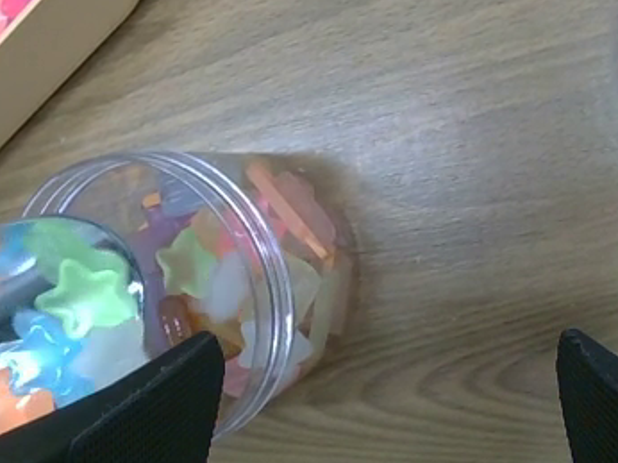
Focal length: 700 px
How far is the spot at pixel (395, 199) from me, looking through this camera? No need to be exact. Its depth is about 0.22 metres.
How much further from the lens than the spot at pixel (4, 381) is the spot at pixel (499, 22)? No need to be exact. The spot at pixel (499, 22) is 0.05 metres farther back.
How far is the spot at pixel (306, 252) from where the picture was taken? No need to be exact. 0.20 metres.
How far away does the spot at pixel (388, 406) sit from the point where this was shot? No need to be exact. Somewhere near 0.23 metres.
